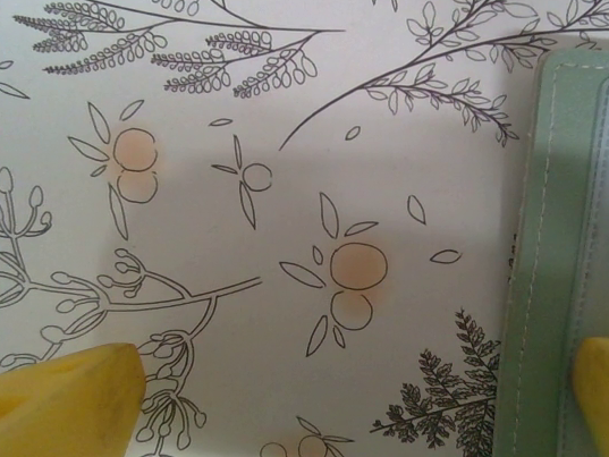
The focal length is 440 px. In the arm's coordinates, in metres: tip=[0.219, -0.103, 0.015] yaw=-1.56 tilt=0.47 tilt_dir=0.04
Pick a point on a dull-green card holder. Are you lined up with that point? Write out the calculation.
Dull-green card holder: pixel (541, 267)
Going straight down, the gripper lands at: (360, 351)
Gap right in the picture ≈ 0.038 m
Gap up in the picture ≈ 0.020 m
Picture right, in the arm's axes = (cos(yaw), sin(yaw)) = (cos(-1.56), sin(-1.56)) = (0.011, -1.000)
Picture up, in the arm's axes = (-sin(yaw), cos(yaw)) = (1.000, 0.011)
Move = gap right × picture right + gap up × picture up = 0.038 × (0.011, -1.000) + 0.020 × (1.000, 0.011) = (0.020, -0.038) m
New position = tip + move = (0.219, -0.103) + (0.020, -0.038) = (0.239, -0.141) m
Distance to move = √(0.020² + (-0.038)²) = 0.043 m
Lined up (within 0.02 m)? 0.043 ≥ 0.02, so no
